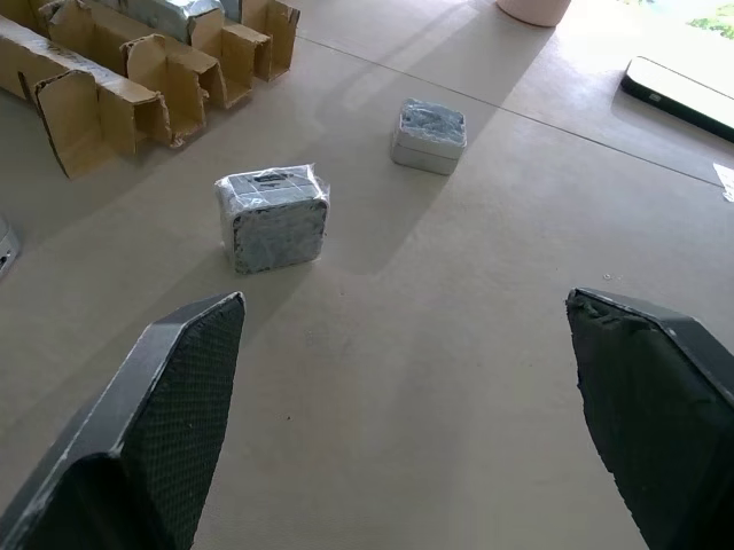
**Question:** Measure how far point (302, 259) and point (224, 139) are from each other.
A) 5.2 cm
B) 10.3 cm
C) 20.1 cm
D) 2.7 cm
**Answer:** B) 10.3 cm

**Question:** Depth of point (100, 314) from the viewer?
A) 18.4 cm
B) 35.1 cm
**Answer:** A) 18.4 cm

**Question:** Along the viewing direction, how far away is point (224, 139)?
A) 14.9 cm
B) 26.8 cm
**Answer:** B) 26.8 cm

